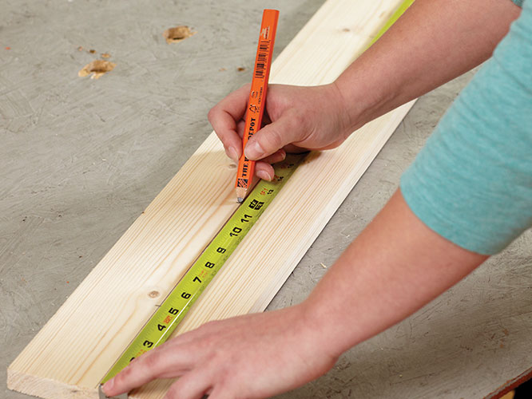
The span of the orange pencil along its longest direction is 17.9 centimetres.
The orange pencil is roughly 1.5 centimetres across.
